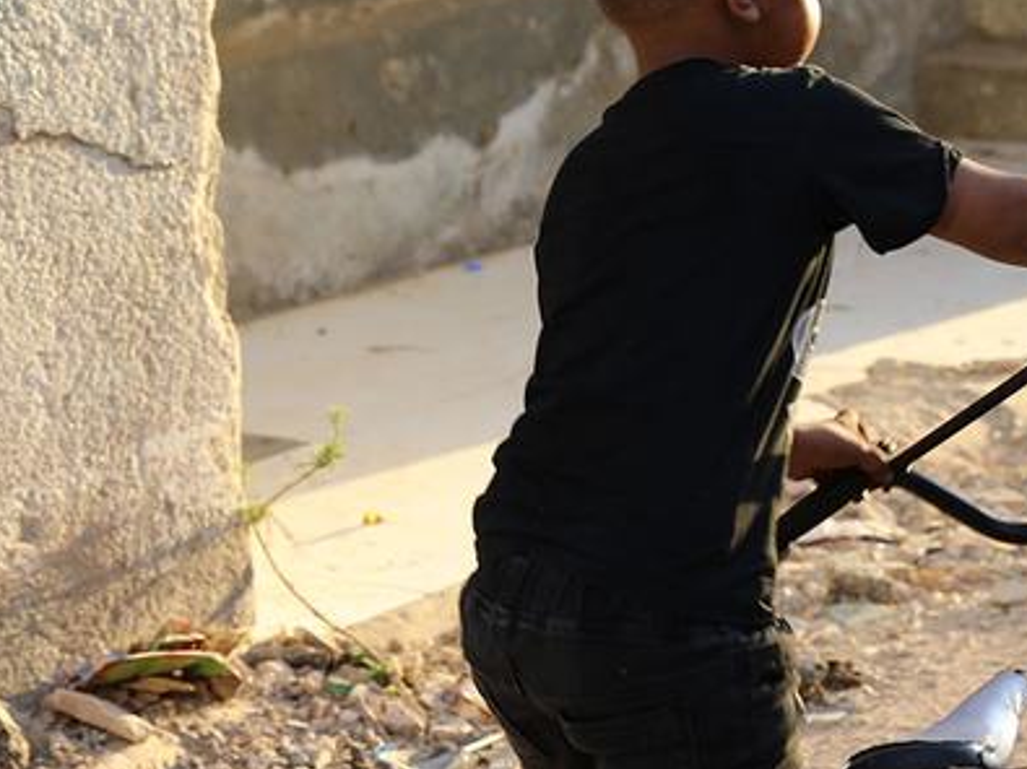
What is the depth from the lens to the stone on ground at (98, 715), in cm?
456.6
